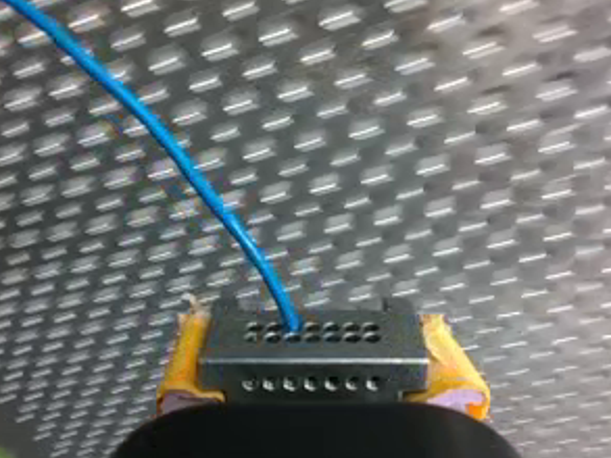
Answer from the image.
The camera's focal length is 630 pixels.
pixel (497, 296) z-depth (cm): 26.2
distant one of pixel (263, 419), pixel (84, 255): pixel (84, 255)
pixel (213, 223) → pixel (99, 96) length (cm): 6.6
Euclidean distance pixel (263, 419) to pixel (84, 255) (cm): 22.2
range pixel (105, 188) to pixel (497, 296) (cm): 16.7
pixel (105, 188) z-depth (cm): 25.3
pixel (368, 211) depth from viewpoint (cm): 24.2
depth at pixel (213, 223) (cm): 25.8
